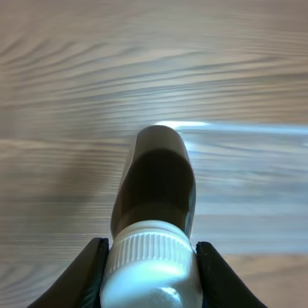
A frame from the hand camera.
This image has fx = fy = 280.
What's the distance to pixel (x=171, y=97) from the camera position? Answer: 36.3 centimetres
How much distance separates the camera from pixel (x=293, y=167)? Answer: 39.8 centimetres
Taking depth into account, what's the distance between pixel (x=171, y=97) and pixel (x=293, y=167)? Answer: 20.2 centimetres
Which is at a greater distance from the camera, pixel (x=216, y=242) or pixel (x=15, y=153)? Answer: pixel (x=216, y=242)
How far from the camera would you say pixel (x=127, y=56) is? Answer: 35.1 centimetres
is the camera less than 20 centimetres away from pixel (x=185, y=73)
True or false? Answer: false
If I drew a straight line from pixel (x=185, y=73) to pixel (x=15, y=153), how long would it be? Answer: 23.7 centimetres
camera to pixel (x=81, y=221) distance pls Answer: 35.8 centimetres
